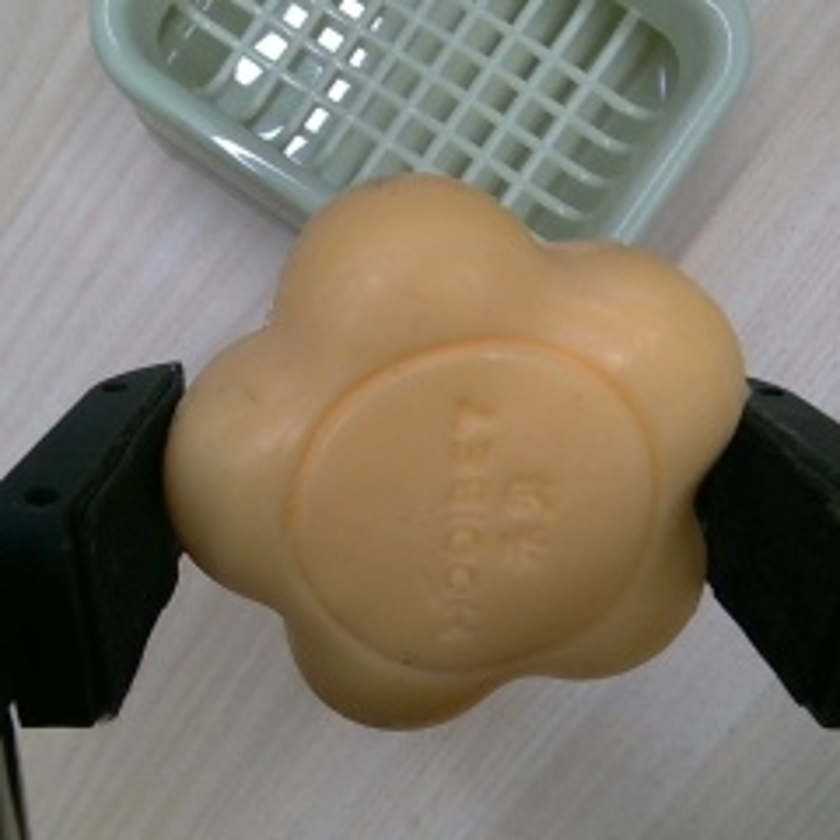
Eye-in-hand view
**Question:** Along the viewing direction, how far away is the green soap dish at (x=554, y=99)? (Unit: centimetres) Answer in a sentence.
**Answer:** In camera coordinates, the green soap dish at (x=554, y=99) has a depth of 16.8 cm.

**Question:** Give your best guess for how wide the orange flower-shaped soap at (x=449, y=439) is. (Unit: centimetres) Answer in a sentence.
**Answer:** The orange flower-shaped soap at (x=449, y=439) has a width of 6.3 cm.

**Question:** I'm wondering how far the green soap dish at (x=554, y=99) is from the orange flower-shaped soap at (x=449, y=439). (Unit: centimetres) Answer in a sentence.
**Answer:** As the crow flies, the orange flower-shaped soap at (x=449, y=439) to the green soap dish at (x=554, y=99) is 12.2 cm.

